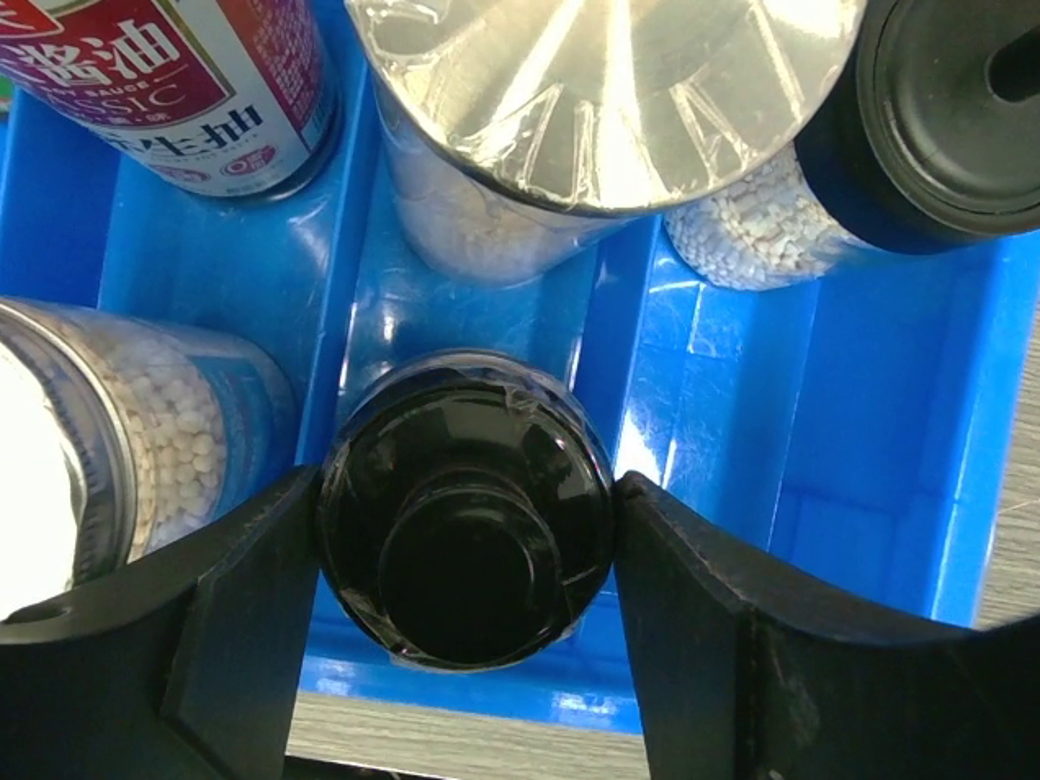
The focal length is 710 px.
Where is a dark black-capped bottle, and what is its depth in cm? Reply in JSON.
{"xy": [468, 540], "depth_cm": 10.4}
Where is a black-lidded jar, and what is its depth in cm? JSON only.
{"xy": [972, 115], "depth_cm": 13.6}
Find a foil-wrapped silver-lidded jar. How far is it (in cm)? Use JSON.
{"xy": [594, 82], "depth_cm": 8.7}
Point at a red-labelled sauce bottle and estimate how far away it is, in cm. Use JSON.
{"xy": [179, 82], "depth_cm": 12.8}
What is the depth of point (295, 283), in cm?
23.7
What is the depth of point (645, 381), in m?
0.250
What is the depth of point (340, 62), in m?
0.219
